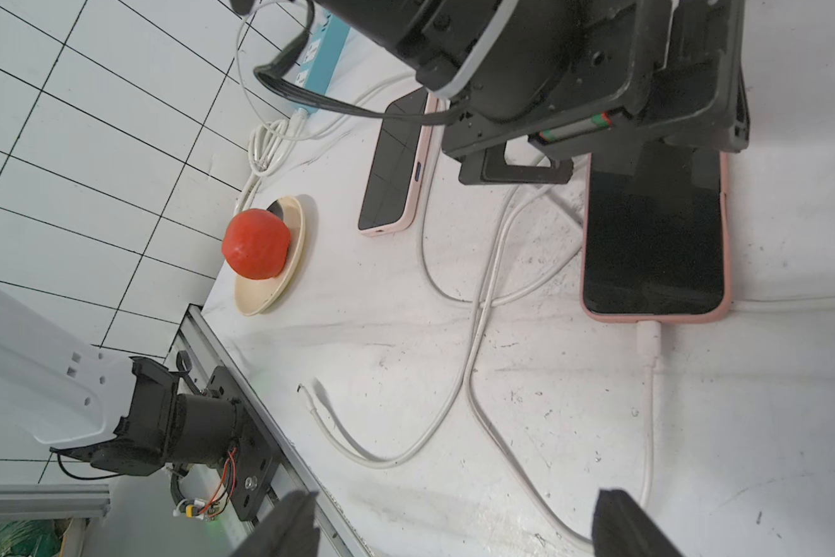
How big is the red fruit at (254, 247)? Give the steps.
Physical size ≈ 7.8 cm
Endpoints: (245, 277), (267, 211)
Apparent size = √((267 − 245)² + (277 − 211)²) = 70 px
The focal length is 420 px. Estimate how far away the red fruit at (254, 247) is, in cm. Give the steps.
Depth = focal length × physical size ÷ apparent size = 420 × 7.8 ÷ 70 = 46.8 cm
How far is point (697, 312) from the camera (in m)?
0.209
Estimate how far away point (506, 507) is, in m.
0.252
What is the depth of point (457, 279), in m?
0.336
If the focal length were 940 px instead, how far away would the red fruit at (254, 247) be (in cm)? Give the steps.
Depth = focal length × physical size ÷ apparent size = 940 × 7.8 ÷ 70 = 104.7 cm
